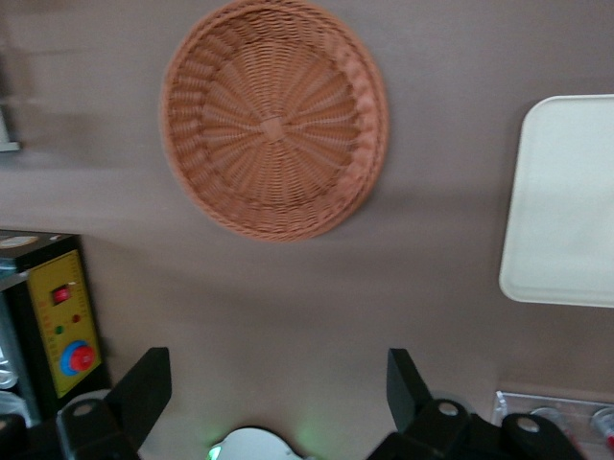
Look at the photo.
pixel of the basket ... (274,118)
pixel (133,76) ↔ pixel (359,96) distance ... 32.7 cm
tray (x, y) ... (567,201)
